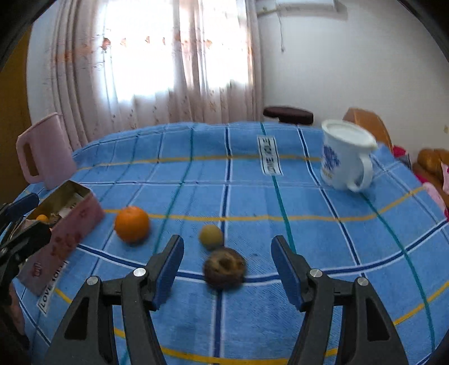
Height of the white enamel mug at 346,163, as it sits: 9.4 cm.
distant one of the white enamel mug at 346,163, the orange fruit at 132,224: The white enamel mug.
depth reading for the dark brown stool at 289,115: 165.8 cm.
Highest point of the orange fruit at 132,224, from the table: 3.1 cm.
